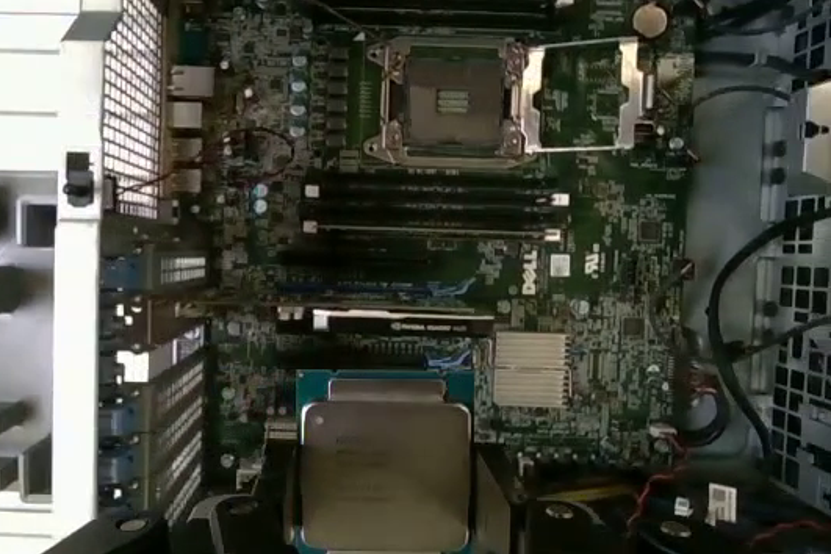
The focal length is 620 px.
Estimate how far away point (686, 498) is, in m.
0.34
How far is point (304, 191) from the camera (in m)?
0.35
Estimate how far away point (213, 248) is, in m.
0.38
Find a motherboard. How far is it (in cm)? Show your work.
Location: (442, 158)
Edges: (177, 217), (682, 212)
Size in pixels = √((682 − 177)² + (217 − 212)²) = 505 px
Real size ≈ 30.3 cm
Depth = focal length × real size ÷ size in pixels = 620 × 30.3 ÷ 505 = 37.2 cm
